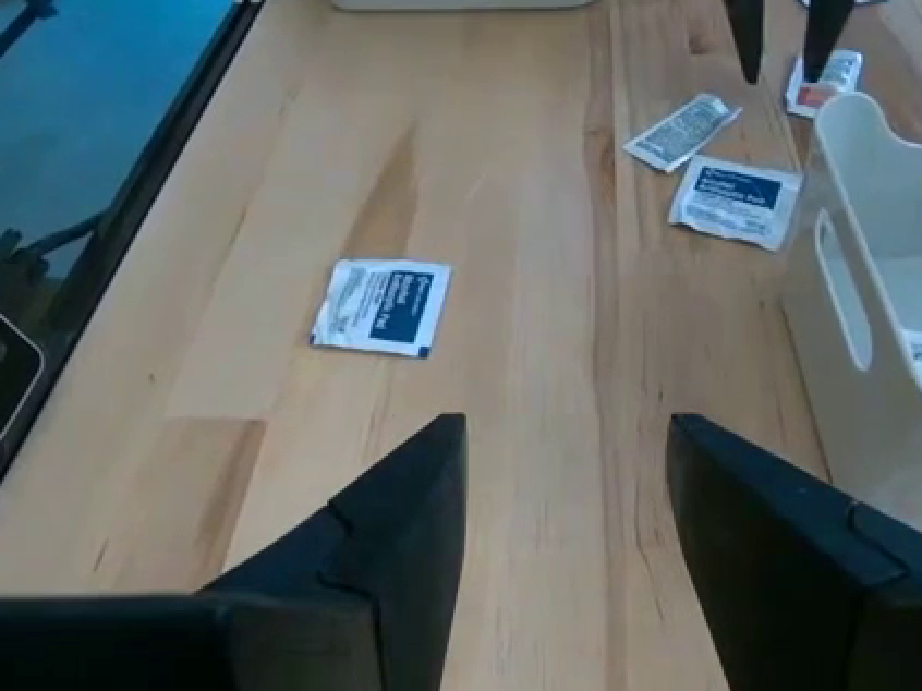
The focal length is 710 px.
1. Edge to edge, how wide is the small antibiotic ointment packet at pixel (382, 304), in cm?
I'd put it at 4.9cm.
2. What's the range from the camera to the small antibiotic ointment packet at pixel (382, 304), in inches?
The camera is 11.7in from the small antibiotic ointment packet at pixel (382, 304).
